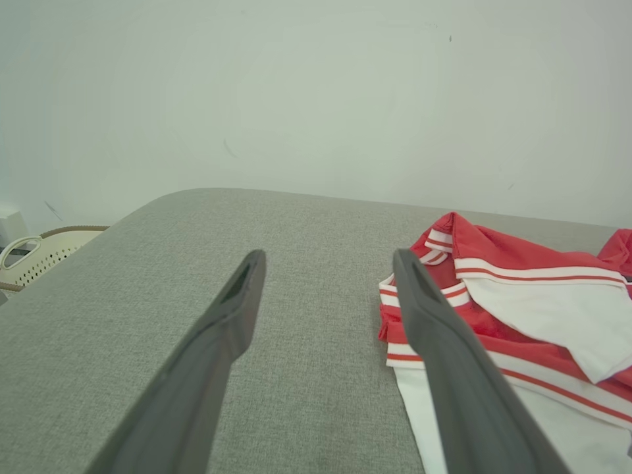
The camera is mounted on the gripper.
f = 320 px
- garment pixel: column 562, row 316
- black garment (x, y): Black garment not found
